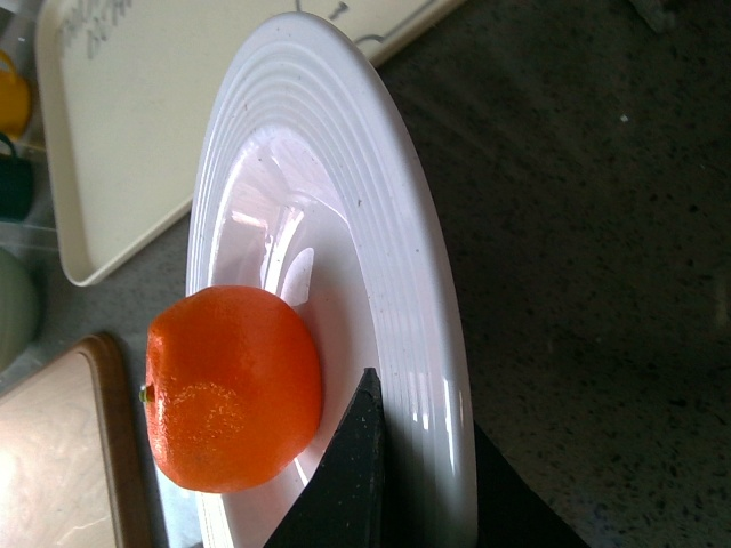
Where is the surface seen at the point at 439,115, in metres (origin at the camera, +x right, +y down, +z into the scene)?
(0.029, -0.066, 0.183)

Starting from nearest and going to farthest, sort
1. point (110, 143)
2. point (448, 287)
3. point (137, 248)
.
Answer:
point (448, 287), point (137, 248), point (110, 143)

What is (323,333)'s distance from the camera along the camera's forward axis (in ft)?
0.528

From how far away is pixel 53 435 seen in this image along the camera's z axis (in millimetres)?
347

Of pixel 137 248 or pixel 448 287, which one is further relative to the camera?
pixel 137 248

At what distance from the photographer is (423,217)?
6.5cm

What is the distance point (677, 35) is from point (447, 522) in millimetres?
156

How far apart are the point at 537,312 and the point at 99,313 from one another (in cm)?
31.7

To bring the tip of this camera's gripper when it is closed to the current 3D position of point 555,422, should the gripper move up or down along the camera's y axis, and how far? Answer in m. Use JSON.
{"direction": "down", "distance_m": 0.026}

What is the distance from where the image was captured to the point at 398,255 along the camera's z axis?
71 mm

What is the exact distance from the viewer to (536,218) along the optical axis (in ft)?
0.522

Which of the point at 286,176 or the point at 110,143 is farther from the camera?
the point at 110,143

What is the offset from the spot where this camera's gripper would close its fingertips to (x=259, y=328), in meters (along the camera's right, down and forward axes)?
(-0.043, -0.006, 0.049)

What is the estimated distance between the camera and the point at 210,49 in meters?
0.271

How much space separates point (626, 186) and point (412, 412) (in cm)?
11.6

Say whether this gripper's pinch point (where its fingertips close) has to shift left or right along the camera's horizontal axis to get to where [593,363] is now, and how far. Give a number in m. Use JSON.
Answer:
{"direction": "right", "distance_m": 0.066}

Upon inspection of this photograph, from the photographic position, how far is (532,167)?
0.161m

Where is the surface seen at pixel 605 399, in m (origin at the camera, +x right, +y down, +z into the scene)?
(0.077, 0.038, 0.145)

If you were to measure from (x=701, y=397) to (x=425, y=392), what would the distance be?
11.0 centimetres

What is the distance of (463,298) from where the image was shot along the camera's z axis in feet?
0.564

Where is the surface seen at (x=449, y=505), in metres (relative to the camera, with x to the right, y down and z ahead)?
(0.012, 0.033, 0.066)

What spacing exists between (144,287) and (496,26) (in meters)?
0.258

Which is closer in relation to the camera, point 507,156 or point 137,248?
point 507,156

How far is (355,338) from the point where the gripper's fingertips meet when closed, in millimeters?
49

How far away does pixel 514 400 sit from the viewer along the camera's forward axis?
16.1cm

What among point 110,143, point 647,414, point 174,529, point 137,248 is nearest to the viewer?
point 647,414
